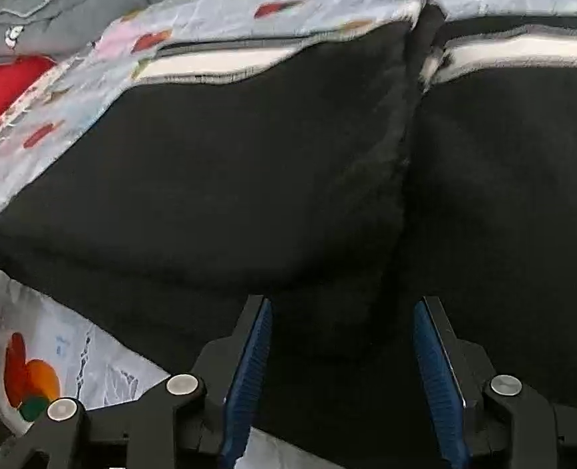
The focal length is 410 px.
nearer to lens (the spot at <113, 91> / the spot at <218, 238>):
the spot at <218, 238>
the spot at <386, 230> depth value:
13.8 centimeters
the spot at <50, 194> camera distance:
22.2 centimeters
which nearer the spot at <551, 280> vs the spot at <551, 114>:
the spot at <551, 280>
the spot at <562, 192> z distance from camera:
13.6 centimeters
